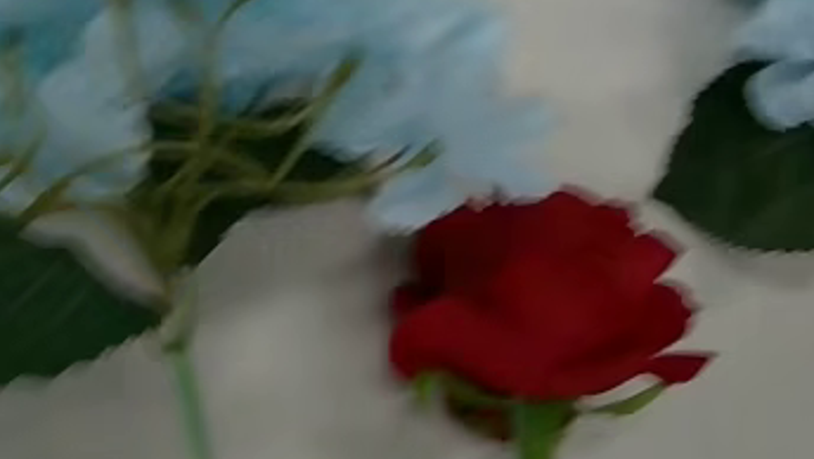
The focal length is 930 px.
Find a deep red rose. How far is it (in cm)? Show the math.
Position in the image: (564, 292)
Edge pixels: (395, 324), (661, 279)
Size in pixels = sqrt((661 - 395)**2 + (324 - 279)**2) = 270 px
Physical size ~ 7.9 cm
Depth = focal length * physical size / size in pixels = 930 * 7.9 / 270 = 27.2 cm
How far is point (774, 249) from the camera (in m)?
0.35
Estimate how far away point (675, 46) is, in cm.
36.1
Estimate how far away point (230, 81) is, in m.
0.21
